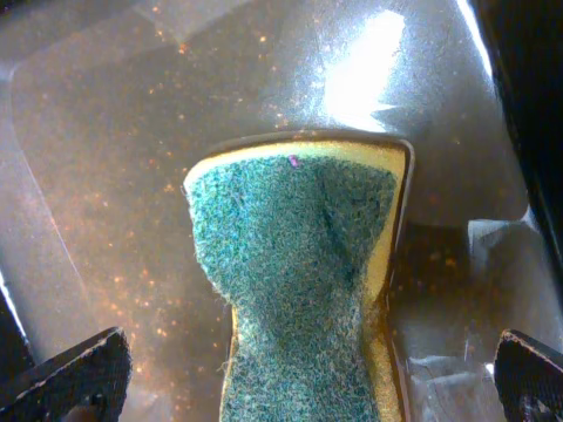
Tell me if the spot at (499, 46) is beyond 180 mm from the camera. no
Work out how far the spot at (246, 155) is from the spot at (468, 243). 69 mm
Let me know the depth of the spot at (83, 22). 120 mm
